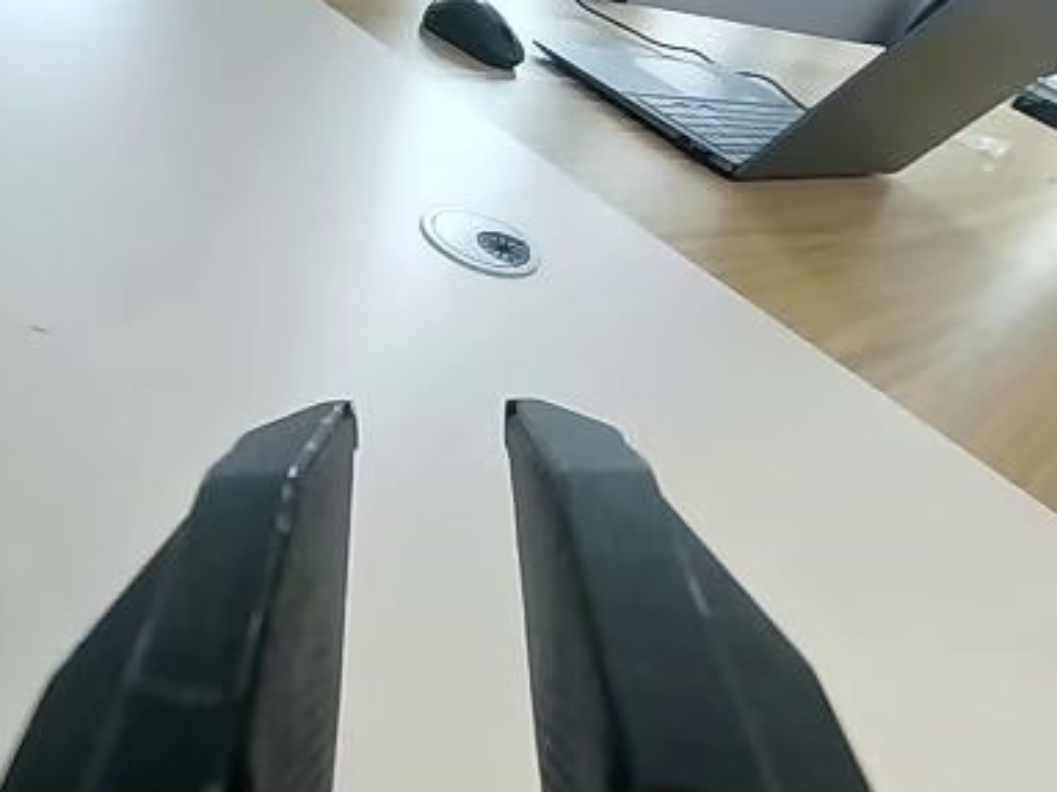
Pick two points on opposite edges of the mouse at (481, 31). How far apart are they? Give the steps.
Real span ≈ 8.4 cm
Endpoints: (433, 4), (522, 54)
Span in the image = sqrt((522 - 433)^2 + (54 - 4)^2) = 102 px
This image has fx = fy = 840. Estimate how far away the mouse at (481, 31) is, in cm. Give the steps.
Distance from the camera = focal length * real span / span in the image = 840 * 8.4 / 102 = 69.2 cm
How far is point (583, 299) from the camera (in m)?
0.357
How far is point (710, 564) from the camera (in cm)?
6.7
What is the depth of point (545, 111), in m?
0.600
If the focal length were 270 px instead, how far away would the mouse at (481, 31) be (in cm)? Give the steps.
Distance from the camera = focal length * real span / span in the image = 270 * 8.4 / 102 = 22.2 cm
